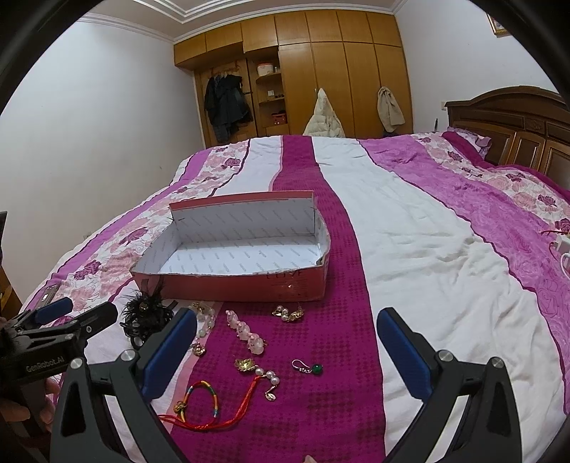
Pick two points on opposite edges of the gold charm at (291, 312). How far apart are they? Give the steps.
Physical span ~ 3.5 cm
Edge pixels: (272, 314), (303, 311)
Span in pixels = sqrt((303 - 272)**2 + (314 - 311)**2) = 31 px
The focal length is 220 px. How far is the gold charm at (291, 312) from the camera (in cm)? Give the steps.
Distance = focal length * physical span / span in pixels = 220 * 3.5 / 31 = 24.8 cm
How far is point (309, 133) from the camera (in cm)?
227.3
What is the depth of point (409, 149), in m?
1.01
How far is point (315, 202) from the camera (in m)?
0.35
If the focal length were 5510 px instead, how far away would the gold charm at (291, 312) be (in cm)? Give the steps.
Distance = focal length * physical span / span in pixels = 5510 * 3.5 / 31 = 622.1 cm
